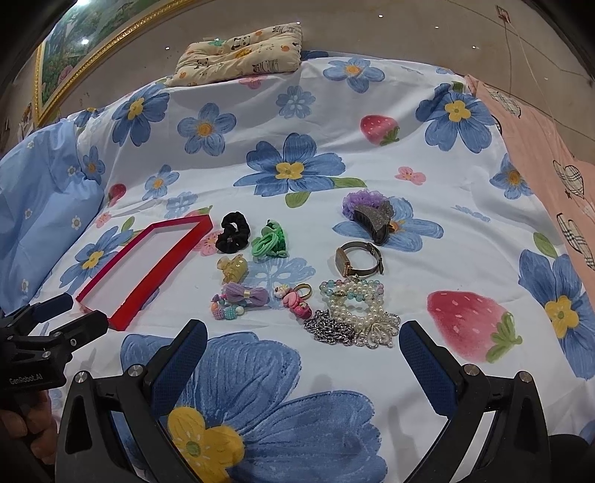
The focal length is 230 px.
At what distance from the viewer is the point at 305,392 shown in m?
0.156

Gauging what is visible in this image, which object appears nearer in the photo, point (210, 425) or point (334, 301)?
point (210, 425)

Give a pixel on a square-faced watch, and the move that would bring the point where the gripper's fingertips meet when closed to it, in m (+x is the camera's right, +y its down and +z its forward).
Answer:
[357,258], offset (0.073, -0.031, 0.173)

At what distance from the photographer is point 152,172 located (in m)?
0.616

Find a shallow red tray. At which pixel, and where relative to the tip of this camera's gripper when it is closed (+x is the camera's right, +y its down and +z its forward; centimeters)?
(123, 316), offset (-25.2, 4.9, 11.0)

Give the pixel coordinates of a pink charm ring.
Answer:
[296, 297]

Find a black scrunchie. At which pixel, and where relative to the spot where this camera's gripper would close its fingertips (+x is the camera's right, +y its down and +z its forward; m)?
(233, 231), offset (-0.121, -0.077, 0.256)

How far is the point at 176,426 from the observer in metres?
0.130

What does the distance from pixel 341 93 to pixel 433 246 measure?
1.684 feet

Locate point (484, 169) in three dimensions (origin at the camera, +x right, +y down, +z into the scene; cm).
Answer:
(45.7, -21.3, 41.0)

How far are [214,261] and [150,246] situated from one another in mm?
226

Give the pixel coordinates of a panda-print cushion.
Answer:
(238,52)

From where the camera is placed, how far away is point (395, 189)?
1.509 ft

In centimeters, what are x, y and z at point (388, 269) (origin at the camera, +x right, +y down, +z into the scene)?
(11.0, 1.9, 27.7)

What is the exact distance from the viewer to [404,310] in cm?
22.0

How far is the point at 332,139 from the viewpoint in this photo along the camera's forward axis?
1.924 feet

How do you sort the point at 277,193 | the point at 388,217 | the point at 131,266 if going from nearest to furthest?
the point at 388,217
the point at 131,266
the point at 277,193

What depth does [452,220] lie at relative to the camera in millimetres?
347

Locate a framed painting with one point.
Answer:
(86, 48)

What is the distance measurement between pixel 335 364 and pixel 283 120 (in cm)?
62.7

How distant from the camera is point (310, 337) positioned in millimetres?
218

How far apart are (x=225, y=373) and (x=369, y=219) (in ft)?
0.931

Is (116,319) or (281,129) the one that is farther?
(281,129)
